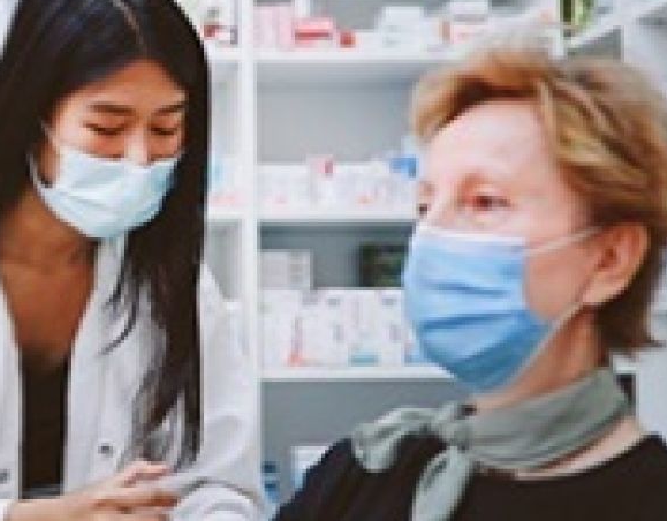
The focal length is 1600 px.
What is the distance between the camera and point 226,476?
193cm

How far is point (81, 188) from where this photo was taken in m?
1.82

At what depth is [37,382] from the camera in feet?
6.33

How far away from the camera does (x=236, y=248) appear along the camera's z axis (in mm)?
3998

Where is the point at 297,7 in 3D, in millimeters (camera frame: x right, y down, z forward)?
(-91, -642, 4063)

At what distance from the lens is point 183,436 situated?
6.39 feet

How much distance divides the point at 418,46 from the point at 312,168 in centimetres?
42

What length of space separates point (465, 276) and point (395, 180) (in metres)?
2.67

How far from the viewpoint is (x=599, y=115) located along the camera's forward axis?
4.32 feet

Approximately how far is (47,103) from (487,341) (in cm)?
71

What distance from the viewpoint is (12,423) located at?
1838 mm

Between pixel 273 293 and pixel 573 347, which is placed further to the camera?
pixel 273 293

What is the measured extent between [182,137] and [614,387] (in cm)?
75

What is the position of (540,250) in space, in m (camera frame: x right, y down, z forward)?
(0.17, -0.01, 1.33)

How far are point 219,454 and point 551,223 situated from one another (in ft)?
2.45

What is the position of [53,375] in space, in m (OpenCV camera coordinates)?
(-0.34, 0.14, 1.94)

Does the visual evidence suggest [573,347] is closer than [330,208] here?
Yes

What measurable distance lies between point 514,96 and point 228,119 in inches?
112

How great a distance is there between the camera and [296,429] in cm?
428

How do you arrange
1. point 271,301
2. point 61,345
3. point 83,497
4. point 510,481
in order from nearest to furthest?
point 510,481
point 83,497
point 61,345
point 271,301

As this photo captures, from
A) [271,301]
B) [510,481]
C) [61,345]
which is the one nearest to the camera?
[510,481]

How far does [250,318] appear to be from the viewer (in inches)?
153
